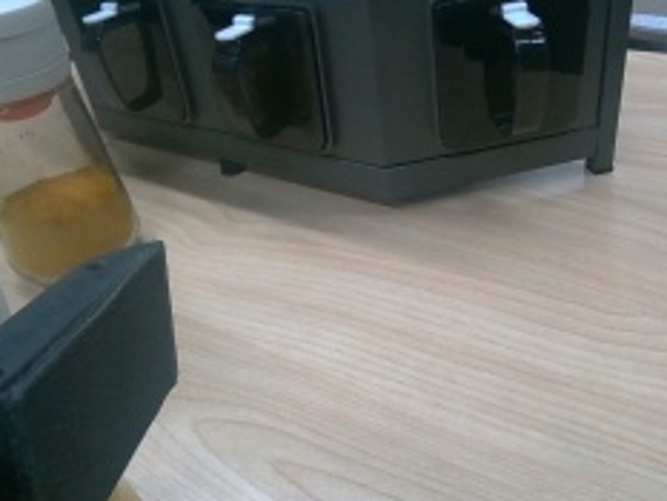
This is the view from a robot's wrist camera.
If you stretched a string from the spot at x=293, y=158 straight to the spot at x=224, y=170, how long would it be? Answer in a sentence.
The distance is about 5.9 cm.
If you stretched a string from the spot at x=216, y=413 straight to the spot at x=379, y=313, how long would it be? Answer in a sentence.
The distance is about 8.4 cm.
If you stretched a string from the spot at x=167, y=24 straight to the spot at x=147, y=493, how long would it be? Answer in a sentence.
The distance is about 28.0 cm.
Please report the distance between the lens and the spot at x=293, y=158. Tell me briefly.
About 39.3 cm from the camera.
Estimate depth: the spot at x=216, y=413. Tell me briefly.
Maybe 25.7 cm.
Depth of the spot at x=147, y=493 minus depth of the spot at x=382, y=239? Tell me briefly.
Around -10.9 cm, I think.
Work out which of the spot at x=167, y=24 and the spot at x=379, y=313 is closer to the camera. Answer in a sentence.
The spot at x=379, y=313 is the nearer one.
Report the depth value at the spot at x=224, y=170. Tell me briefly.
Looks like 42.8 cm.
